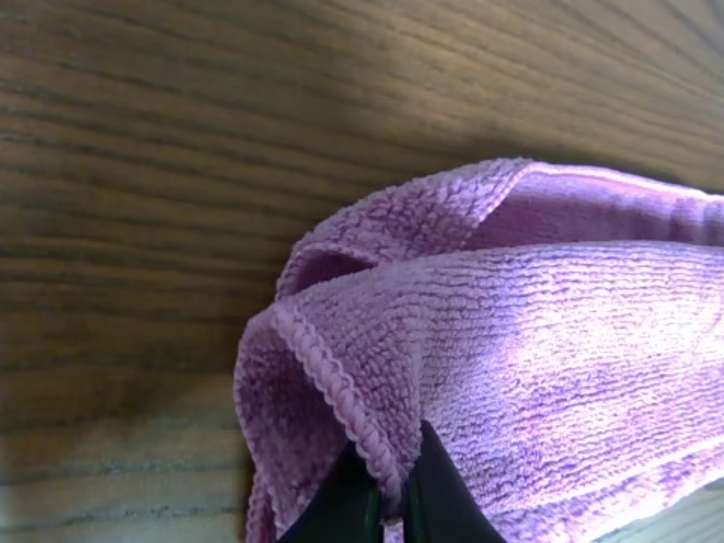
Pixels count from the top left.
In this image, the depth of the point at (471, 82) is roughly 14.8 cm.
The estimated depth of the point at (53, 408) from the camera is 10.0 cm.
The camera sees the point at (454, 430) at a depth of 12.3 cm.
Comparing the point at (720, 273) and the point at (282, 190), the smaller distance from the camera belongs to the point at (282, 190).
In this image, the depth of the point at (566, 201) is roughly 15.8 cm.
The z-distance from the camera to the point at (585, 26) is 17.1 cm.
